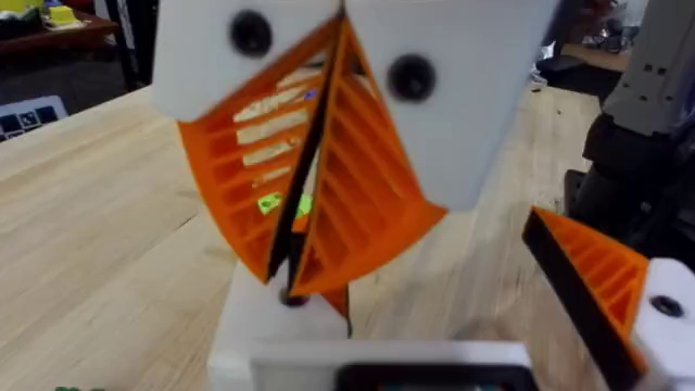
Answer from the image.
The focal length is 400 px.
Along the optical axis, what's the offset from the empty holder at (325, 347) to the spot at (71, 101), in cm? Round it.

The spot at (71, 101) sits 251 centimetres further back.

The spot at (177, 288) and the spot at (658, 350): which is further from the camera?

The spot at (177, 288), I'd say.

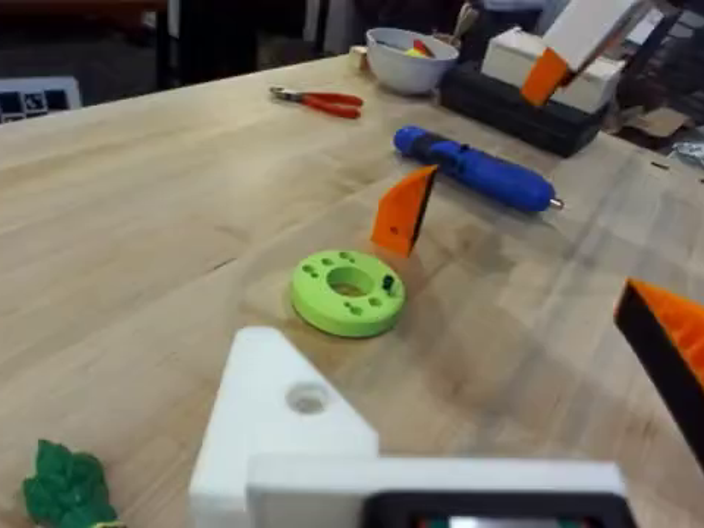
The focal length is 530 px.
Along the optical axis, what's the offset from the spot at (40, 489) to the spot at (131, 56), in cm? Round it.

The spot at (131, 56) sits 306 centimetres further back.

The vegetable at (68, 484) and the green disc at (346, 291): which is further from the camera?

The green disc, I'd say.

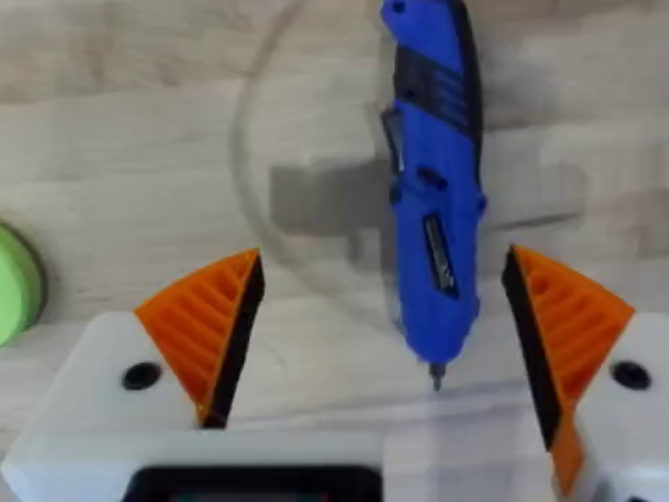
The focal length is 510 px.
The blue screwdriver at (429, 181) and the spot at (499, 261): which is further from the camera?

The spot at (499, 261), I'd say.

